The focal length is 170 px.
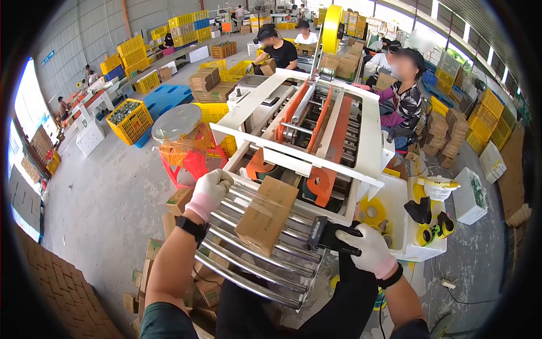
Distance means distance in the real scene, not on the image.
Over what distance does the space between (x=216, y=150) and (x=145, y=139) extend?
107.3cm

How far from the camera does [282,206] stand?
43.0cm

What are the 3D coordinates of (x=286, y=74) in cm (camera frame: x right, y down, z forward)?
(6.2, -44.9, 78.3)

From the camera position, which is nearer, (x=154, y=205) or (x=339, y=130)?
(x=339, y=130)

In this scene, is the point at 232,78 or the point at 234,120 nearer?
the point at 234,120

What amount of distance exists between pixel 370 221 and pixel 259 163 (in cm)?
84.9

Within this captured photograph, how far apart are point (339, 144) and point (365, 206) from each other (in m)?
0.70

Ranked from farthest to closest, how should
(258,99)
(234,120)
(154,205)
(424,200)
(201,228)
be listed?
(154,205)
(424,200)
(258,99)
(234,120)
(201,228)

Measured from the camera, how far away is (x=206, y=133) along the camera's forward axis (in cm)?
128.5

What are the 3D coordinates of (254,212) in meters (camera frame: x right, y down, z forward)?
(-0.049, 0.122, 0.423)

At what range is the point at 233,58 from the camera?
11.430ft

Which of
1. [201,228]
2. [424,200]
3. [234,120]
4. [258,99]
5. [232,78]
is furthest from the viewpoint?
[232,78]

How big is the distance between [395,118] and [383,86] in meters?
0.72

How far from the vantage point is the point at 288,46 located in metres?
2.02

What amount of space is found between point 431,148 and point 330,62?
5.270ft

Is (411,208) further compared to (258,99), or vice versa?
(411,208)

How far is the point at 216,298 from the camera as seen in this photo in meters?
0.63

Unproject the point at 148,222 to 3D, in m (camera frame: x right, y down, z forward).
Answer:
(-0.998, 0.466, 1.057)

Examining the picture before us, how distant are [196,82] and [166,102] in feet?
2.72

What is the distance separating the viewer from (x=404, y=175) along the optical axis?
100.8cm

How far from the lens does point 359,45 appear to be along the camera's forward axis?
2.76 metres

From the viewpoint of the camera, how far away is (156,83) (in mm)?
2817

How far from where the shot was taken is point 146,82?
260.5 centimetres
